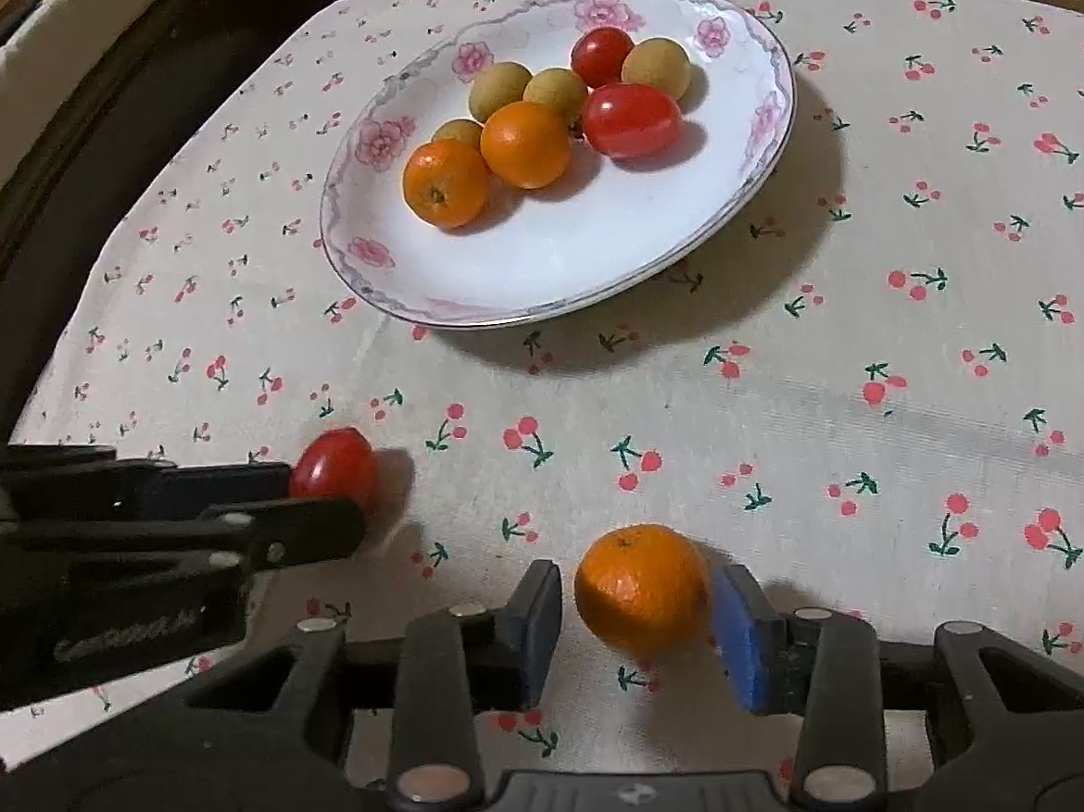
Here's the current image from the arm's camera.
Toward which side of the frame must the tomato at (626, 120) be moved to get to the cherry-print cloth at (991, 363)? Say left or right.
Right.
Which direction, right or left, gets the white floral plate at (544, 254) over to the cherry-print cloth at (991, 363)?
Right.
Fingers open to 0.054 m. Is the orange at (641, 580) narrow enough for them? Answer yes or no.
Yes.
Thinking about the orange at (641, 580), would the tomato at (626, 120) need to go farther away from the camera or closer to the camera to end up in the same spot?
Closer.
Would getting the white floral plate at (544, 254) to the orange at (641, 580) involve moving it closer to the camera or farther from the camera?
Closer.
